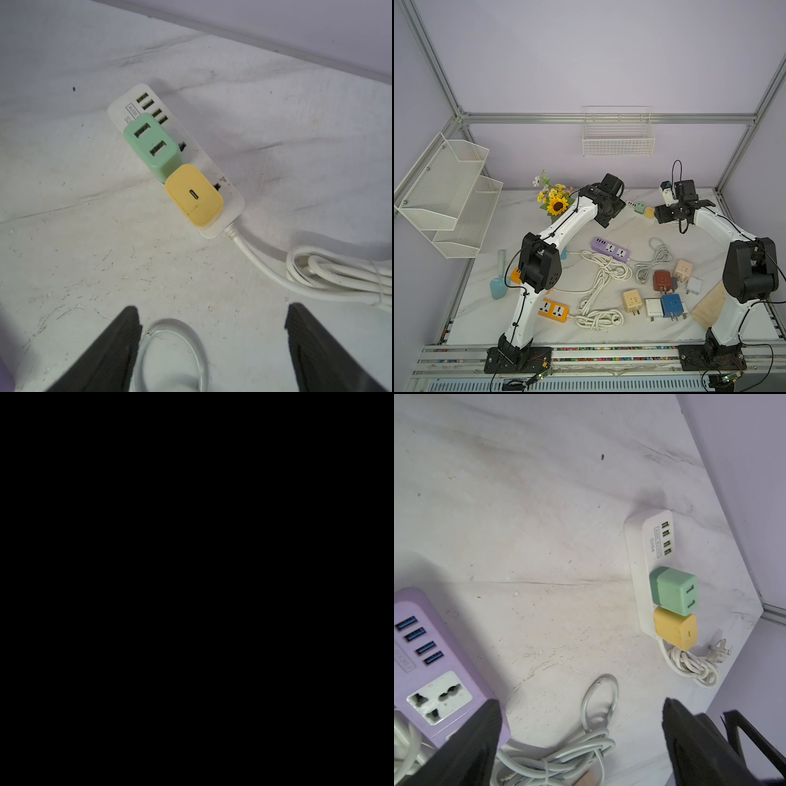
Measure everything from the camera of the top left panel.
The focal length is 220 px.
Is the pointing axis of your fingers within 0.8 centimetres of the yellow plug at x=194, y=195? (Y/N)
N

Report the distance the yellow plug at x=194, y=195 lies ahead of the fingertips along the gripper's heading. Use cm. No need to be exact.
8

